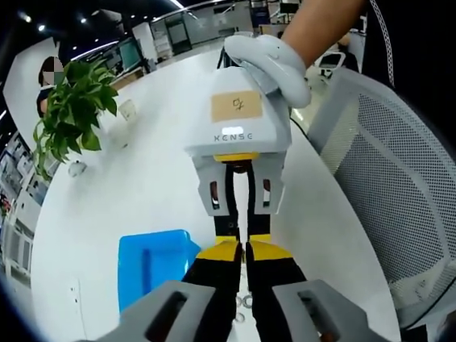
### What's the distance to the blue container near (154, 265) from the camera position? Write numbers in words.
Twenty-two centimetres.

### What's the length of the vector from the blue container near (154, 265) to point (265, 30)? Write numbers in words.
Five hundred fifty-eight centimetres.

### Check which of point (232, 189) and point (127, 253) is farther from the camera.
Point (127, 253).

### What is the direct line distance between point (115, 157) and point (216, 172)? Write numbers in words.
Forty-six centimetres.

